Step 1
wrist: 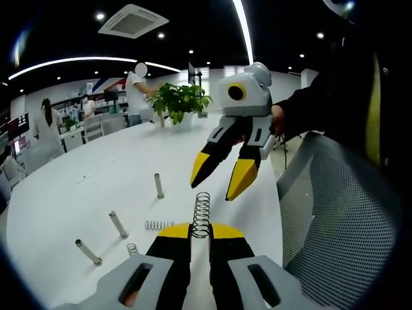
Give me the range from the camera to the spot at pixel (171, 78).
213.2 inches
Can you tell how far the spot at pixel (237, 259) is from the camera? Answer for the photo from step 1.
2.1 inches
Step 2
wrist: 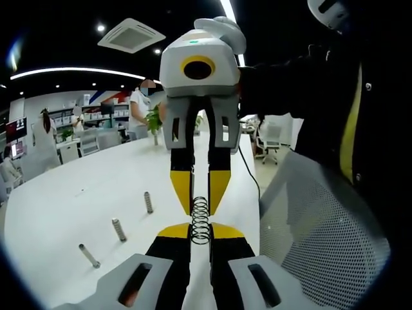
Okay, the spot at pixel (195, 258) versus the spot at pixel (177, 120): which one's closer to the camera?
the spot at pixel (177, 120)
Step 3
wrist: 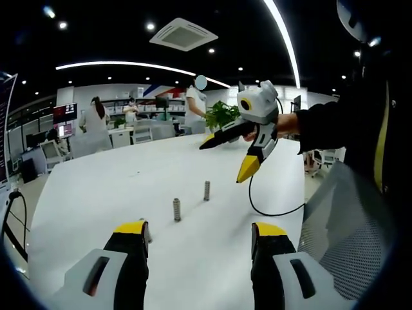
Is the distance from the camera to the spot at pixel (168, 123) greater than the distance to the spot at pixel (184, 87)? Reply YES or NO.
NO
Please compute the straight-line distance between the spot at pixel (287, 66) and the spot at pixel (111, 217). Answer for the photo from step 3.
197.1 inches
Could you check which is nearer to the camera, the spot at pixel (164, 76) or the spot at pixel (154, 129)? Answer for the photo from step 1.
the spot at pixel (154, 129)
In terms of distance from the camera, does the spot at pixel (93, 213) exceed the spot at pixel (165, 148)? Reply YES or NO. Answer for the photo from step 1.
NO
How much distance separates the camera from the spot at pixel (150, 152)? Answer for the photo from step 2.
35.2 inches
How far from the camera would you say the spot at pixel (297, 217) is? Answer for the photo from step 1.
8.1 inches
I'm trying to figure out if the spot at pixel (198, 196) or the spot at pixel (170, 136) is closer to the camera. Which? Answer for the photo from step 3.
the spot at pixel (198, 196)
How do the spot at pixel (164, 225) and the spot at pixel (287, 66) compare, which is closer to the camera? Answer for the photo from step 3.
the spot at pixel (164, 225)
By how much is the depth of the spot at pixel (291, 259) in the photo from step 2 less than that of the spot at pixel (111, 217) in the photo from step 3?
4.5 inches
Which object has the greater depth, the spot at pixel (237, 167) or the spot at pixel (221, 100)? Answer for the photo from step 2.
the spot at pixel (237, 167)
